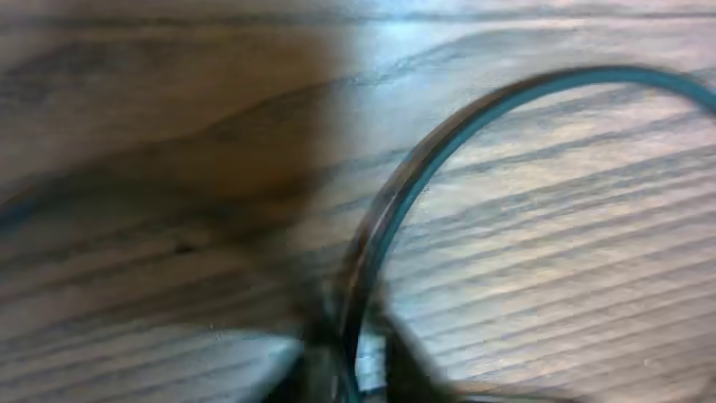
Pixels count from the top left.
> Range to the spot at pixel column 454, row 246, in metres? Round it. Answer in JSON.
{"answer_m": 0.09}
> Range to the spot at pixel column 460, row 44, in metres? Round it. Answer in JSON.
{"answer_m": 0.08}
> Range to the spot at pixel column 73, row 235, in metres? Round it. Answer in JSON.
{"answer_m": 0.08}
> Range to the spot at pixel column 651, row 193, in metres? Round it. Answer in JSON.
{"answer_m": 0.10}
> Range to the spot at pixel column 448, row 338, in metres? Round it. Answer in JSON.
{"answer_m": 0.10}
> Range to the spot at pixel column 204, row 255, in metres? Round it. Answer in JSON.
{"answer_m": 0.08}
